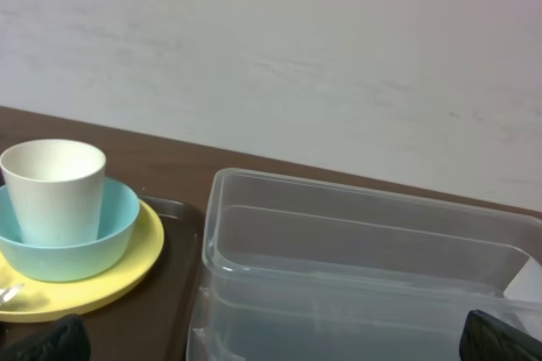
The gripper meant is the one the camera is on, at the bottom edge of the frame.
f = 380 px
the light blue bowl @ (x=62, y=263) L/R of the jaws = Left.
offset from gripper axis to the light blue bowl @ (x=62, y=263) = Left: 159 mm and down: 89 mm.
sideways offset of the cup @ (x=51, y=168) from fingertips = Left: 182 mm.
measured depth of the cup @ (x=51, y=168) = 315 mm.
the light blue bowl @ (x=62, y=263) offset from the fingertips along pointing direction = 174 mm.
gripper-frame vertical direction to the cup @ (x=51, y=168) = Down.
